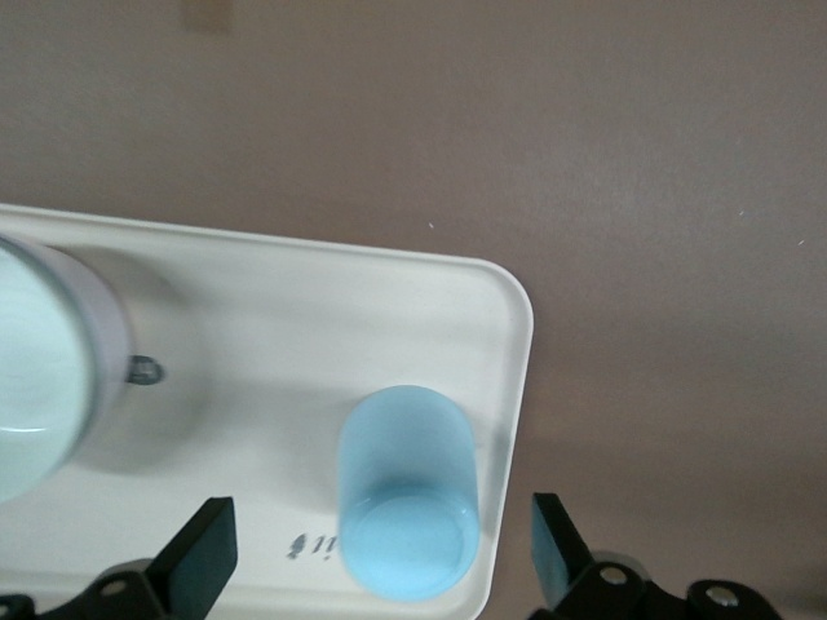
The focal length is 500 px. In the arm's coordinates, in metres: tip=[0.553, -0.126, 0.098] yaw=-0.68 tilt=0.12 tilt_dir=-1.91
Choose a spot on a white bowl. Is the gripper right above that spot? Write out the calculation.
White bowl: pixel (65, 328)
Going straight down, the gripper lands at: (387, 470)
Offset right in the image ~ -0.129 m
Offset up in the image ~ 0.051 m
Image right, in the arm's axes = (cos(yaw), sin(yaw)) = (cos(-0.68), sin(-0.68)) = (0.778, -0.629)
Image up, in the arm's axes = (-sin(yaw), cos(yaw)) = (0.629, 0.778)
Move = offset right * image right + offset up * image up = -0.129 * (0.778, -0.629) + 0.051 * (0.629, 0.778) = (-0.068, 0.121) m
Goal = tip + move = (0.553, -0.126) + (-0.068, 0.121) = (0.485, -0.005) m
Length of the move = sqrt((-0.068)**2 + 0.121**2) = 0.139 m
Lined up (within 0.02 m)? 0.139 >= 0.02, so no
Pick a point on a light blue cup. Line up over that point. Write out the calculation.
Light blue cup: pixel (408, 516)
Going straight down, the gripper lands at: (387, 470)
Offset right in the image ~ 0.008 m
Offset up in the image ~ -0.009 m
Image right, in the arm's axes = (cos(yaw), sin(yaw)) = (cos(-0.68), sin(-0.68)) = (0.778, -0.629)
Image up, in the arm's axes = (-sin(yaw), cos(yaw)) = (0.629, 0.778)
Move = offset right * image right + offset up * image up = 0.008 * (0.778, -0.629) + (-0.009) * (0.629, 0.778) = (0.001, -0.012) m
Goal = tip + move = (0.553, -0.126) + (0.001, -0.012) = (0.554, -0.138) m
Length of the move = sqrt(0.001**2 + (-0.012)**2) = 0.012 m
Already lined up (within 0.02 m)? 0.012 < 0.02, so yes
